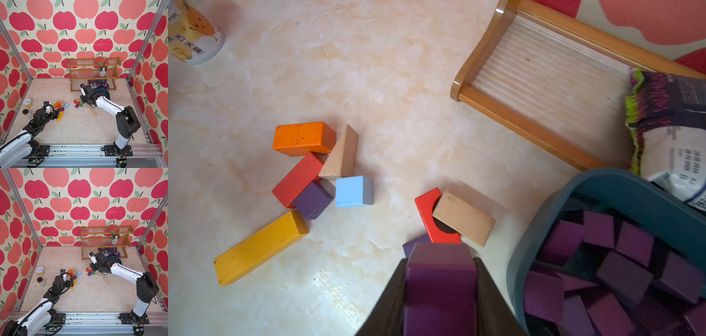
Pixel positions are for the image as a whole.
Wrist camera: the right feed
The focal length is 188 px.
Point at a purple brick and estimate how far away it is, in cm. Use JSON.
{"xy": [440, 290], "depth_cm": 7.5}
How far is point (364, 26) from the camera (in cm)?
30.6
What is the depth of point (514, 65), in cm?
27.7
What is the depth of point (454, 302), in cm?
7.4
